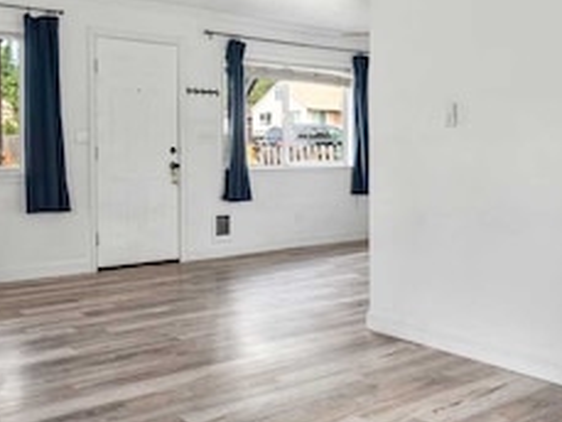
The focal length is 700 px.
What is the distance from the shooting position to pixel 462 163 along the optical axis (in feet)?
12.3

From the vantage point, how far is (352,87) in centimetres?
834

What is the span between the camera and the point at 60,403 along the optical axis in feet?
10.6

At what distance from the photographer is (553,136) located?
3304mm

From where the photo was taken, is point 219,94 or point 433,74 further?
point 219,94

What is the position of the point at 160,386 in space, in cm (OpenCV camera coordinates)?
(-56, 82, 343)

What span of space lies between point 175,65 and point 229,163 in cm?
114

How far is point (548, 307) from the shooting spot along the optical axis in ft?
11.2

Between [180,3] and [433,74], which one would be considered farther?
[180,3]

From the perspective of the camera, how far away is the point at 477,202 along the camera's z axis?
12.1 ft

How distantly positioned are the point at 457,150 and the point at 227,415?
5.99 feet

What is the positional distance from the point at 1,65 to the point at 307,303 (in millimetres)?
3265

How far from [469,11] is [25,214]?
414 centimetres

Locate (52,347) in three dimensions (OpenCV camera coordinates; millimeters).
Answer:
(-1278, 753, 4116)

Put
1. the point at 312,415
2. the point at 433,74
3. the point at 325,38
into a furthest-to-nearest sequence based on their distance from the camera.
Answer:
the point at 325,38
the point at 433,74
the point at 312,415

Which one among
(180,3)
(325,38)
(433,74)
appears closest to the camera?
(433,74)

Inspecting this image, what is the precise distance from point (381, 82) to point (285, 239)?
12.5 feet

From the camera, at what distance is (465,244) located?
378 cm

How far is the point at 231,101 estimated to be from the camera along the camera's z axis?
716 centimetres

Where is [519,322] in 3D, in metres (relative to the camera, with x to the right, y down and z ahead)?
(1.21, 0.55, 3.54)

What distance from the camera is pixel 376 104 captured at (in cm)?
420

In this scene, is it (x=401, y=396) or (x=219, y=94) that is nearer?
(x=401, y=396)

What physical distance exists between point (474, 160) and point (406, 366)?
1.13m
